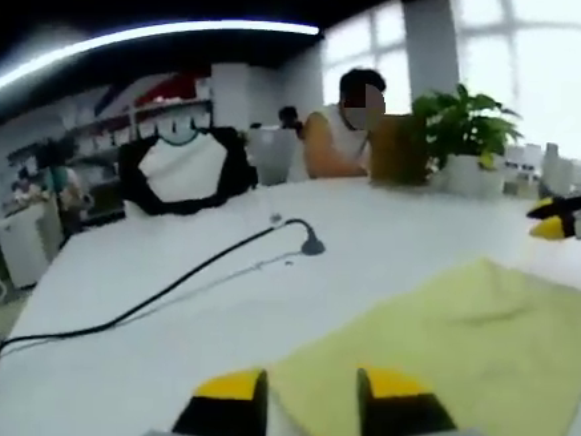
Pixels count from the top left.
[request] How far apart, point to point, are the point at (283, 279) and the bench at (146, 371)?
[reply] 210 mm
[request] Depth check: which is nearer the camera, the point at (394, 307) or the bench at (146, 371)?
[reply] the bench at (146, 371)
[request] Which is closer: the point at (394, 317), the point at (431, 27)?
[reply] the point at (394, 317)
[request] Between the point at (80, 307) and the point at (394, 307), what's the distance?
[reply] 433 mm
[request] Estimate depth: the point at (531, 93).
[reply] 1456 mm
